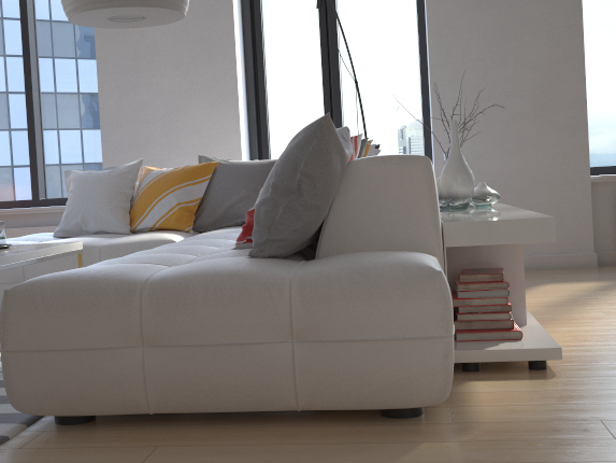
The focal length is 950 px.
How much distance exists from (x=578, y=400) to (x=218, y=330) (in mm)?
1037

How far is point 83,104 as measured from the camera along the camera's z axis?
713 cm

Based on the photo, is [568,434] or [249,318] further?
[249,318]

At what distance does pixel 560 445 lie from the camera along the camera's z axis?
2.29m

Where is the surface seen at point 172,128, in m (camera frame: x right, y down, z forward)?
(-0.94, -0.72, 6.59)

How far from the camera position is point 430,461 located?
220 cm

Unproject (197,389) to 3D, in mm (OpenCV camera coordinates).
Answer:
(-300, 426, 2575)

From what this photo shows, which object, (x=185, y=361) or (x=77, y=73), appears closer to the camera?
(x=185, y=361)

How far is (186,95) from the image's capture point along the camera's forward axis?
21.6 ft

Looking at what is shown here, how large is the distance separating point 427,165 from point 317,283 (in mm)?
664

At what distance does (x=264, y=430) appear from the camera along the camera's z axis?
2.55 metres

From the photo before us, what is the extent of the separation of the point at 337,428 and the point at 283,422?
167mm

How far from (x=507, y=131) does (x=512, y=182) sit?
0.34 m

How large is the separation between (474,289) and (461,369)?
297 mm

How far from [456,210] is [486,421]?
5.86 ft

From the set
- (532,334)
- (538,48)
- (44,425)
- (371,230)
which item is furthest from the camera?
(538,48)

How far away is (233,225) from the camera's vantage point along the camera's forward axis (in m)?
5.38

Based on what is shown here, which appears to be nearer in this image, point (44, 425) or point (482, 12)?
point (44, 425)

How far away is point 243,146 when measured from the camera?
6635 mm

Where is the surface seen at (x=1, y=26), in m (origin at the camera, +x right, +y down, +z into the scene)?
(-2.34, -1.57, 7.17)

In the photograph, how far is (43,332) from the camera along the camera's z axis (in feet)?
8.53

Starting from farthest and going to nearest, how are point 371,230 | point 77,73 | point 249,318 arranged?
point 77,73
point 371,230
point 249,318

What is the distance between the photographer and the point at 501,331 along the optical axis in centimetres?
330
